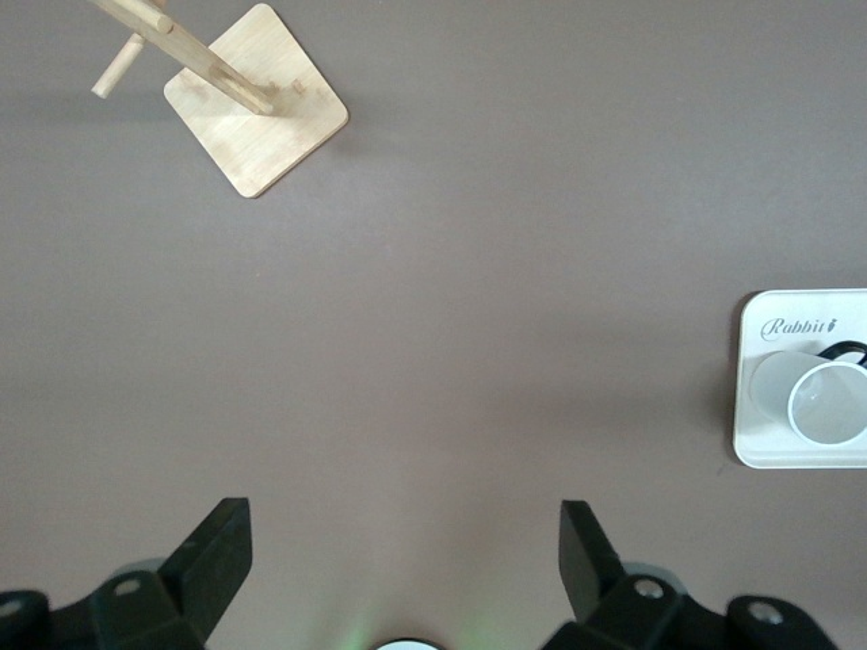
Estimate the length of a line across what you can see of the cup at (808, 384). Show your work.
True span: about 9.8 cm
Opposite edges: (808, 354), (808, 440)
Span in the image = 440 - 354 = 86 px
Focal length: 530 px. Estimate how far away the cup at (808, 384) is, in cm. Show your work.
Depth = focal length * true span / span in the image = 530 * 9.8 / 86 = 60.4 cm
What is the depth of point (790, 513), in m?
0.66
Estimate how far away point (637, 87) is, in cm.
59.5
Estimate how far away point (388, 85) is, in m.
0.60
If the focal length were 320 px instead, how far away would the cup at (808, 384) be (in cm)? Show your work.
Depth = focal length * true span / span in the image = 320 * 9.8 / 86 = 36.5 cm
